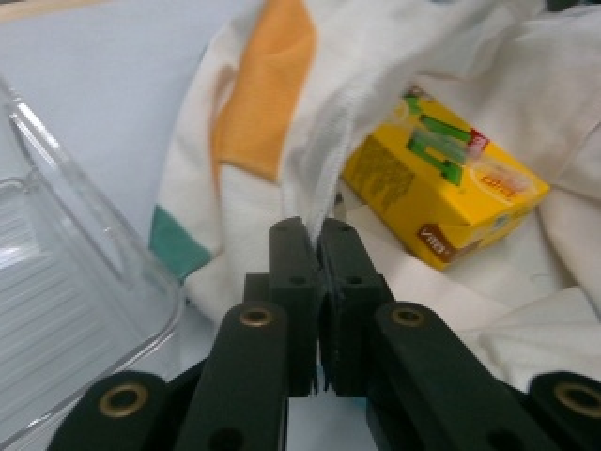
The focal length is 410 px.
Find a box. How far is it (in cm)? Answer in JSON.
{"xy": [447, 190], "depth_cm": 19.2}
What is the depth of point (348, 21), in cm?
17.4
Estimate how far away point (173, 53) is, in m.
0.32
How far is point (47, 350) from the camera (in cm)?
16.3
